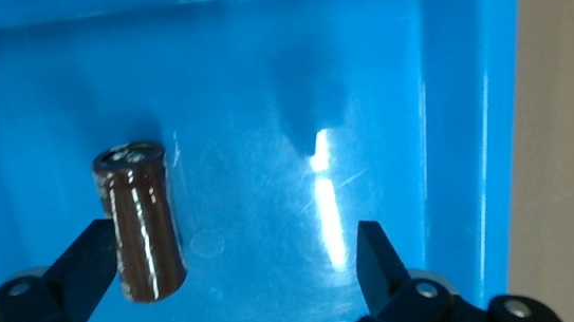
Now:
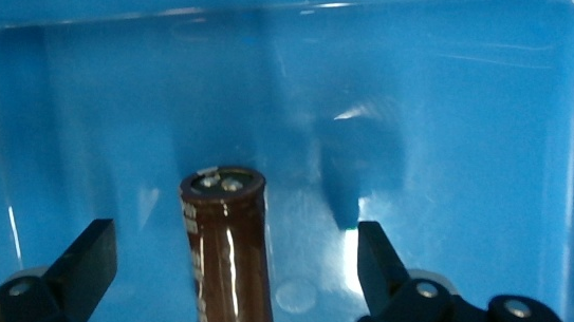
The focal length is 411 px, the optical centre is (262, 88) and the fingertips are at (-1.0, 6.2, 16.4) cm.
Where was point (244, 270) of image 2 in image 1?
[151, 224]
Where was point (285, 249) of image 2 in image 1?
[194, 204]
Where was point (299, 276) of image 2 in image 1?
[208, 226]
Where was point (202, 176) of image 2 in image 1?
[113, 152]
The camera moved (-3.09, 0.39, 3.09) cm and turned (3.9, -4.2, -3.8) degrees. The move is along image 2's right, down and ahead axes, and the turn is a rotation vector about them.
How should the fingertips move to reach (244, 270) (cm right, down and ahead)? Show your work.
Same point in image 1: (151, 224)
Lens distortion: small
With the camera's turn undone = (151, 224) rotated by (-3.9, 4.2, 3.8) degrees = (171, 246)
Parallax in x = 171 - 244 = -73 px
Pixels from centre = 171 - 262 = -91 px
Depth = (focal length × move right - pixels from centre × move ahead) / parallax = (411 × (-3.09) - (-91) × 3.09) / (-73) = (-1269.99 - (-281.19)) / (-73) = -988.8 / (-73) = 13.5 cm
Right of the camera = (x - centre x) × depth / focal length = (244 - 262) × 13.5 / 411 = -0.6 cm
Down from the camera = (y - centre y) × depth / focal length = (270 - 88) × 13.5 / 411 = 6.0 cm
From the fingertips = (right, down, depth) - fingertips = (-0.6, 6.0, 13.5) - (-1.0, 6.2, 16.4) = (0.4, -0.2, -2.9) cm
Between the fingers? maybe
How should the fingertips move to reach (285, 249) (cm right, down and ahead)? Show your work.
Same point in image 1: (194, 204)
Lens distortion: small
With the camera's turn undone = (194, 204) rotated by (-3.9, 4.2, 3.8) degrees = (215, 230)
Parallax in x = 215 - 285 = -70 px
Pixels from centre = 215 - 262 = -47 px
Depth = (focal length × move right - pixels from centre × move ahead) / parallax = (411 × (-3.09) - (-47) × 3.09) / (-70) = (-1269.99 - (-145.23)) / (-70) = -1124.76 / (-70) = 16.1 cm
Right of the camera = (x - centre x) × depth / focal length = (285 - 262) × 16.1 / 411 = 0.9 cm
Down from the camera = (y - centre y) × depth / focal length = (249 - 88) × 16.1 / 411 = 6.3 cm
From the fingertips = (right, down, depth) - fingertips = (0.9, 6.3, 16.1) - (-1.0, 6.2, 16.4) = (1.9, 0.1, -0.3) cm
Between the fingers? yes
